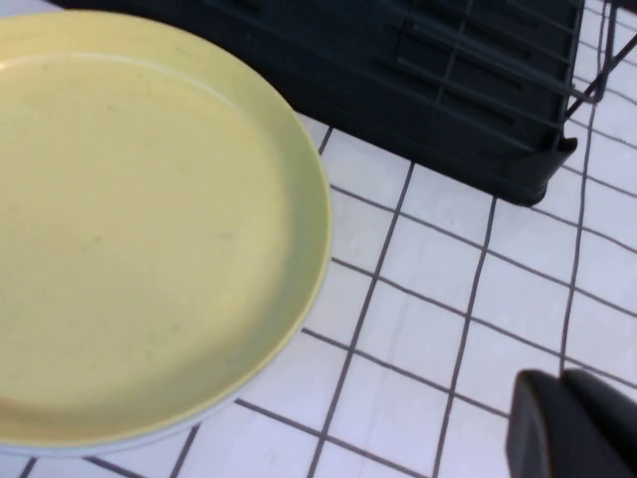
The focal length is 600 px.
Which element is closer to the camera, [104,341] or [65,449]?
[65,449]

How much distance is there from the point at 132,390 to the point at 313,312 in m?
0.087

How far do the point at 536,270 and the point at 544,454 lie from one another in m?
0.244

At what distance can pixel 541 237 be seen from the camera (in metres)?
0.328

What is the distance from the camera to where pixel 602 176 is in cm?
35.9

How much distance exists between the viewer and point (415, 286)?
0.972 feet

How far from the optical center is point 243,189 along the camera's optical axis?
0.940 ft

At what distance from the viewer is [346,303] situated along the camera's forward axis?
284 mm

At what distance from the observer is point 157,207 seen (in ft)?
0.903

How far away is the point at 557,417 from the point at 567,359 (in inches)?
8.76

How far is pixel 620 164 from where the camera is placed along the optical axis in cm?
36.8

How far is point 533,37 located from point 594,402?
13.67 inches

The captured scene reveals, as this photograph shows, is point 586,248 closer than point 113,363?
No

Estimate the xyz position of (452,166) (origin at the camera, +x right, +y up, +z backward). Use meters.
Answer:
(0.077, 0.043, -0.329)

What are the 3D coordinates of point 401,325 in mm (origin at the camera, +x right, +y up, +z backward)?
(43, -38, -284)

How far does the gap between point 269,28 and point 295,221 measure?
0.126m

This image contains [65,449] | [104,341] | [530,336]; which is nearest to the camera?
[65,449]

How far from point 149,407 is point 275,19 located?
0.227 meters

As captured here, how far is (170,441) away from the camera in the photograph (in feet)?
0.789

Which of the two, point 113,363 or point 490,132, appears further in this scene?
point 490,132

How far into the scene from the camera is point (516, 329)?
0.977 ft

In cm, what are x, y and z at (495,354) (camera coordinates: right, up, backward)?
(8.8, -5.2, -28.8)

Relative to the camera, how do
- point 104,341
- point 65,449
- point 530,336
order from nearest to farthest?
1. point 65,449
2. point 104,341
3. point 530,336
